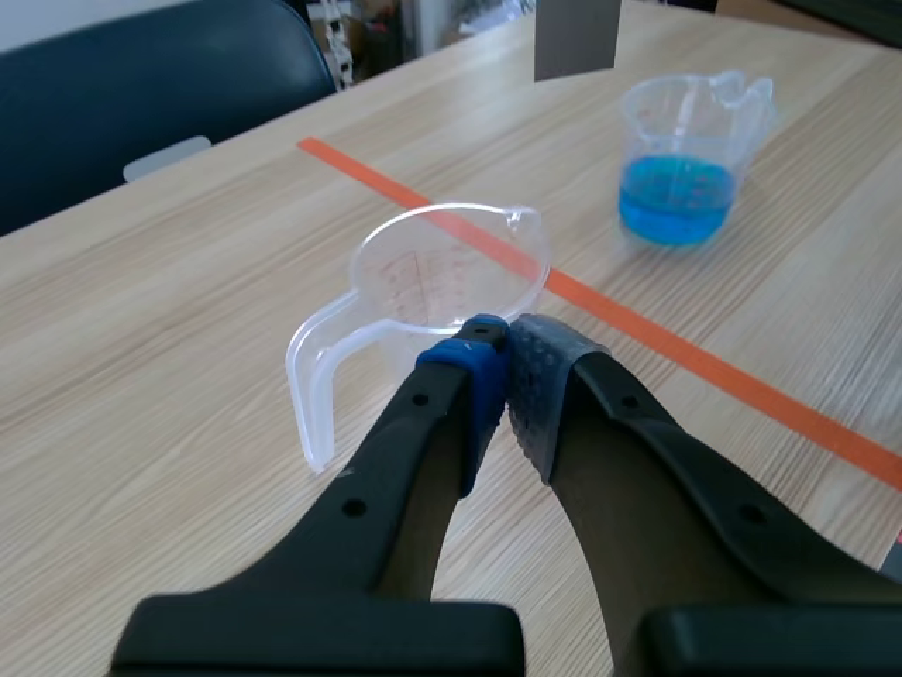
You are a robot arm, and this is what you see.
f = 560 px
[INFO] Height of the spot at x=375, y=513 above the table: 19.2 cm
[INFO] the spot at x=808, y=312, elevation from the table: 0.0 cm
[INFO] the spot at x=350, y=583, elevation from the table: 19.6 cm
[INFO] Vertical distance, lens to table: 25.1 cm
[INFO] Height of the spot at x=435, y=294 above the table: 5.0 cm
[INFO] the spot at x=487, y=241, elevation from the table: 7.8 cm
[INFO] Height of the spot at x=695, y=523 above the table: 18.9 cm
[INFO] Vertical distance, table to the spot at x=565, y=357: 17.6 cm
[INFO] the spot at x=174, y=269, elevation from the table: 0.0 cm
